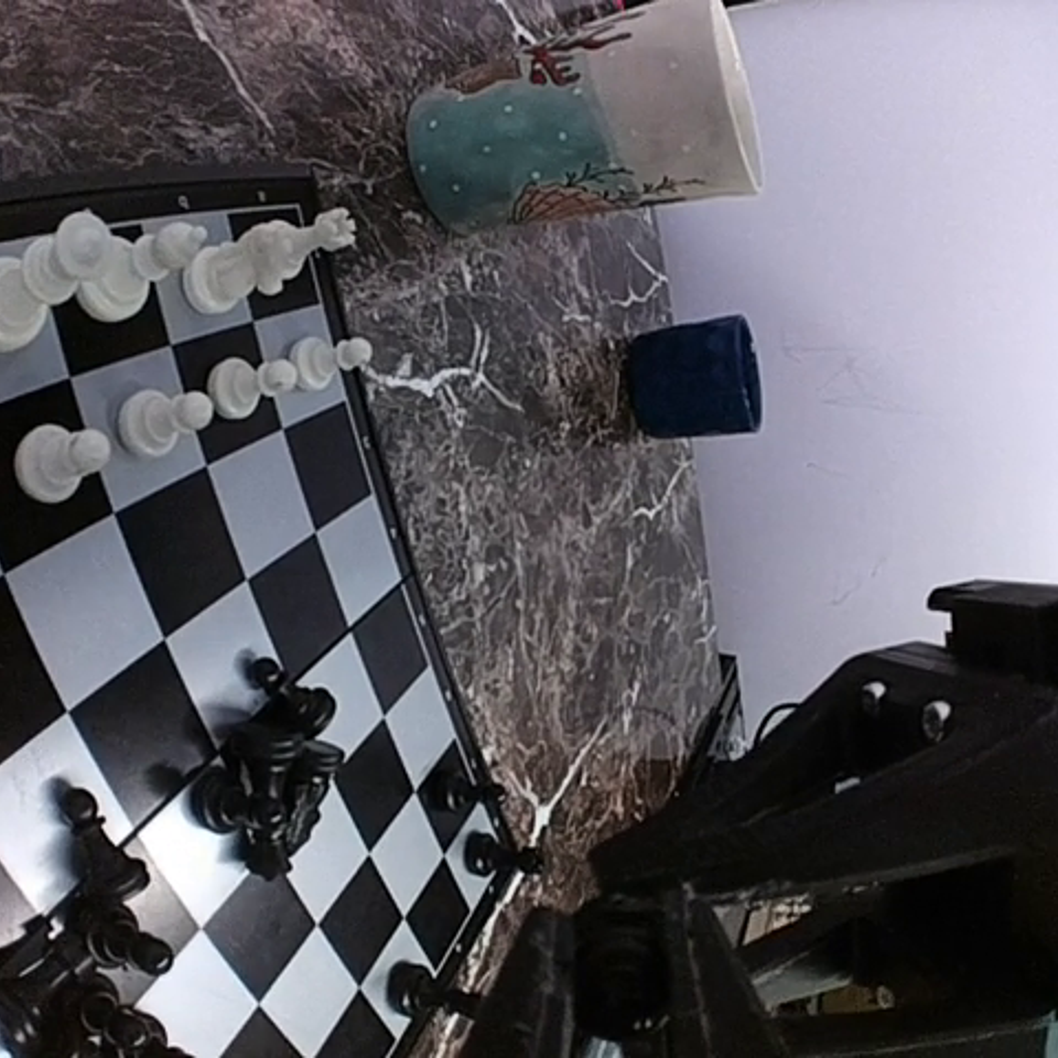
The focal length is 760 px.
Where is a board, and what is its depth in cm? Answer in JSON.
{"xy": [84, 649], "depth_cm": 13.3}
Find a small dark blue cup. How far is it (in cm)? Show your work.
Location: (693, 373)
Opposite edges: (685, 326), (703, 434)
Size in the image = √((703 - 685)² + (434 - 326)²) = 109 px
Actual size ≈ 8.1 cm
Depth = focal length · actual size / size in the image = 760 · 8.1 / 109 = 56.5 cm
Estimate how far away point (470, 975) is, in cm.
28.5
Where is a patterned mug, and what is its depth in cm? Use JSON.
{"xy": [624, 111], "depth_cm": 25.3}
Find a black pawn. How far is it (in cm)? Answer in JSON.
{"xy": [486, 858], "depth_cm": 26.8}
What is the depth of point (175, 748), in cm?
15.3
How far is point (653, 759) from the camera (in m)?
0.54
